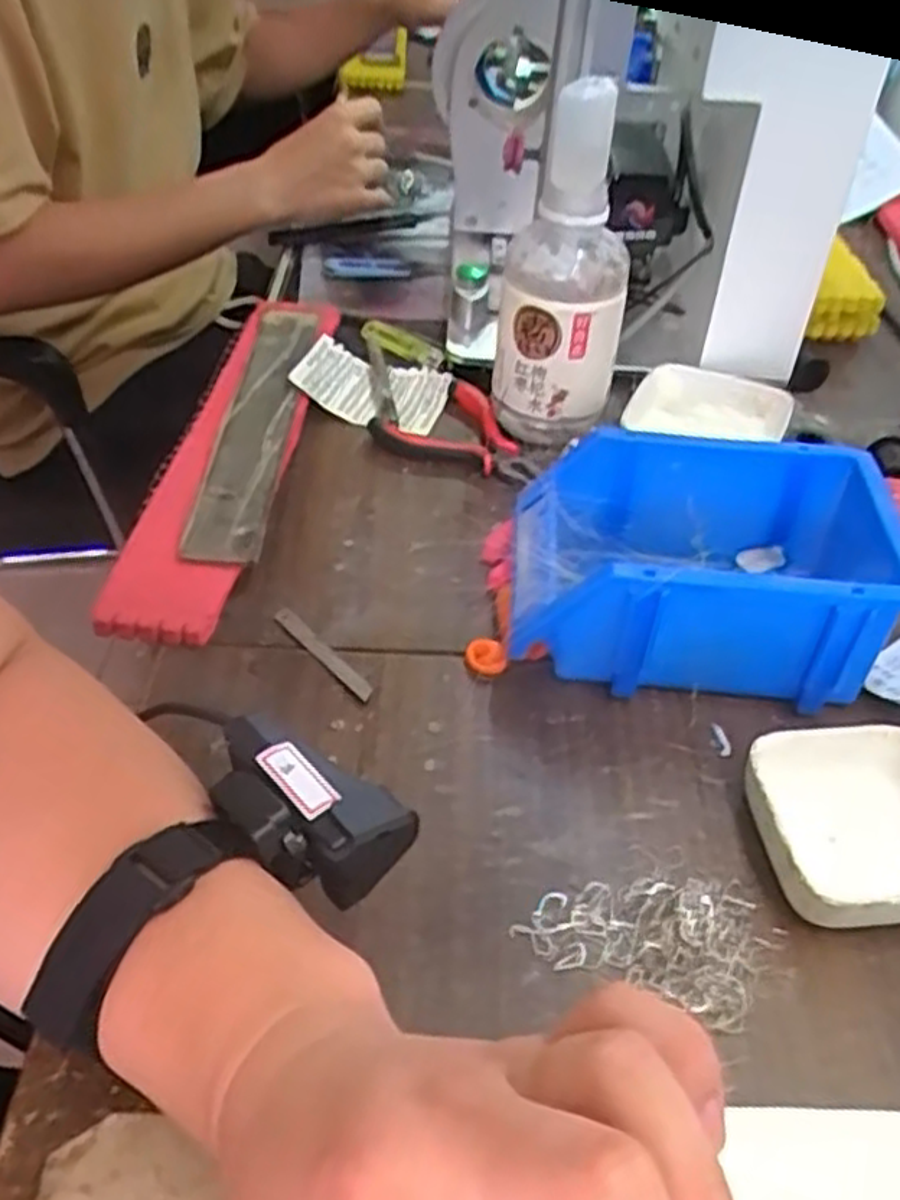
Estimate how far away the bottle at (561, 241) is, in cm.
56.8
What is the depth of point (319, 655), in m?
0.469
